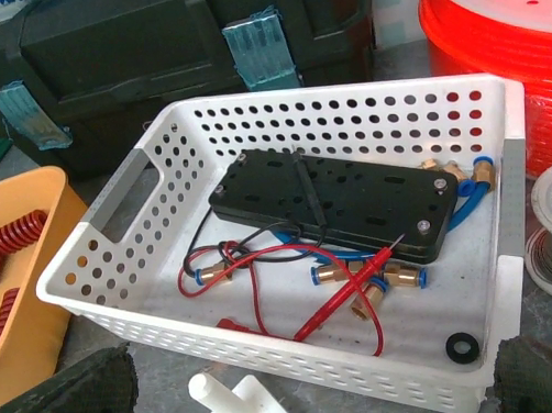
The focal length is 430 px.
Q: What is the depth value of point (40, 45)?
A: 36.1 cm
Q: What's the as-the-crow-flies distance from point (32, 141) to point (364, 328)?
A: 38.3 cm
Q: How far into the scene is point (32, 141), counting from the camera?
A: 45.0 cm
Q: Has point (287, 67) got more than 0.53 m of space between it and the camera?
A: no
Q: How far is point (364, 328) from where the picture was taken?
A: 27.7 cm
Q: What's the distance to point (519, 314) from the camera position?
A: 17.3 cm
